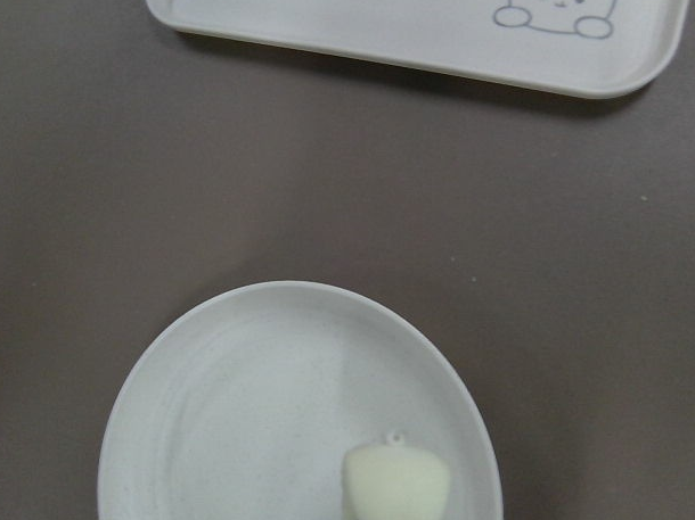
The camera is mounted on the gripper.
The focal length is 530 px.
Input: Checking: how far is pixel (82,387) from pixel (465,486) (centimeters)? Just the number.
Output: 22.5
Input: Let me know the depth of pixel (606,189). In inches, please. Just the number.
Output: 10.1
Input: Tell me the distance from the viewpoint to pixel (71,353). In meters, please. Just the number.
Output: 0.320
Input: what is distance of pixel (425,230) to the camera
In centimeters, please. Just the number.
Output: 27.7
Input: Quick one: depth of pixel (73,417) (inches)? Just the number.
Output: 12.3
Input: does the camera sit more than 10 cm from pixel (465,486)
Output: yes
